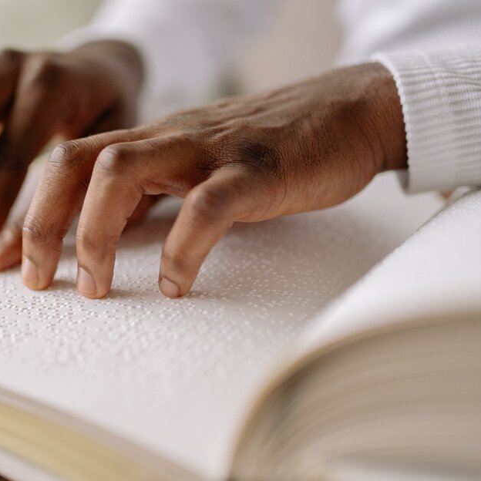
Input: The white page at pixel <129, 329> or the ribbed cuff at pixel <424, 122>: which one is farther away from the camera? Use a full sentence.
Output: As for the white page at pixel <129, 329> and the ribbed cuff at pixel <424, 122>, the farther away is the ribbed cuff.
